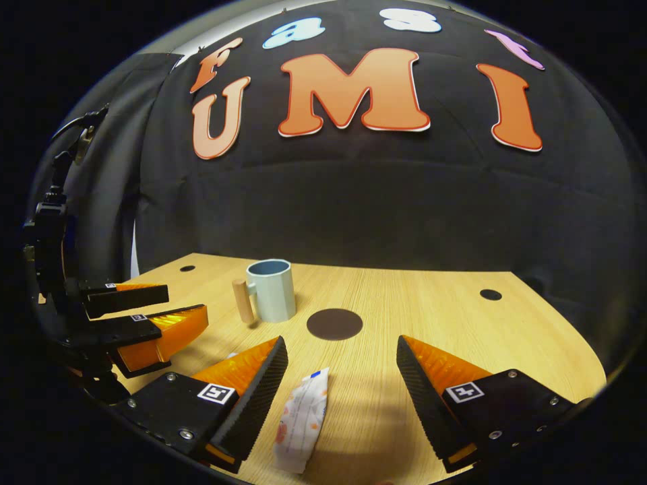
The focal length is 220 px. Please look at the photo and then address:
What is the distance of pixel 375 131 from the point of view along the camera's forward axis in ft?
1.315

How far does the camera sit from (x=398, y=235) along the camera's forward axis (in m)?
0.485

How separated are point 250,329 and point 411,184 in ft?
1.458

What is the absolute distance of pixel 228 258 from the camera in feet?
2.133

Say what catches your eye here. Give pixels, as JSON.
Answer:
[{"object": "toothpaste", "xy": [302, 417]}]

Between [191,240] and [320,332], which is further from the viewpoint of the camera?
[191,240]

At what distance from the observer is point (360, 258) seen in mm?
543

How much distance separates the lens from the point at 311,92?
1.332ft

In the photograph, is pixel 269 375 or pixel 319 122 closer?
pixel 269 375

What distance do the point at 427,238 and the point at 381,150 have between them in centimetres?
25.2

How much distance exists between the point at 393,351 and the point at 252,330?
0.705ft

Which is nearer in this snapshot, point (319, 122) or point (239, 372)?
point (239, 372)

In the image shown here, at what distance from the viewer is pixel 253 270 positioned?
0.343 meters

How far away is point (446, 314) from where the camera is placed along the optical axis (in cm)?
31.0

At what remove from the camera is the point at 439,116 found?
0.332 m

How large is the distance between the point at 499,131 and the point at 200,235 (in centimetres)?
97.8

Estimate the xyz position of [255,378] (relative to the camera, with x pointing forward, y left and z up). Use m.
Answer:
(0.085, 0.037, -0.078)

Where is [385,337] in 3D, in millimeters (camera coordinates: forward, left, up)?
(277, -89, -157)
